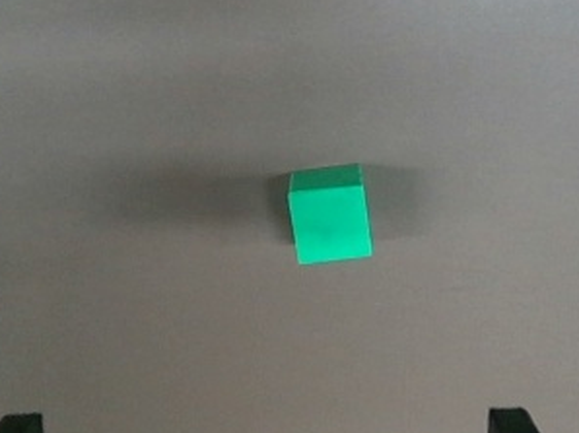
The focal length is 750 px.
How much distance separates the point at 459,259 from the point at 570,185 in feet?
0.221

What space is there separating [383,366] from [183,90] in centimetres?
18.3

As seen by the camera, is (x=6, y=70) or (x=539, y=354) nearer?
(x=6, y=70)

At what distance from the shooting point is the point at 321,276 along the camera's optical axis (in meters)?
0.399

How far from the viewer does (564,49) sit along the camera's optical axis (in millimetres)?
350

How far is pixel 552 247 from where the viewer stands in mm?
386

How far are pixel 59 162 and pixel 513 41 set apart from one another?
0.766 feet

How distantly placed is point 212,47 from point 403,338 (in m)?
0.184

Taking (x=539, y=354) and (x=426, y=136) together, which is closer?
(x=426, y=136)

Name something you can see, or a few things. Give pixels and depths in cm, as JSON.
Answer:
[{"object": "green cube", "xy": [331, 216], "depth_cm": 35.2}]

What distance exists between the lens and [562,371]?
410mm

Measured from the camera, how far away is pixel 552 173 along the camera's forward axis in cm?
37.2

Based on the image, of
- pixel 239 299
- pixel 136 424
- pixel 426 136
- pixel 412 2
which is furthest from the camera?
pixel 136 424

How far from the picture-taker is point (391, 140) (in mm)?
371

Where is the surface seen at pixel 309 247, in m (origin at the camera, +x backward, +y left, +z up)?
(-0.356, -0.010, -0.014)

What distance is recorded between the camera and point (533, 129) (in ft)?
1.195

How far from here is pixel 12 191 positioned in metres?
0.392

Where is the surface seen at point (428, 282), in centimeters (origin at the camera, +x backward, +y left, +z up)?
(-39.7, -7.3, -3.4)
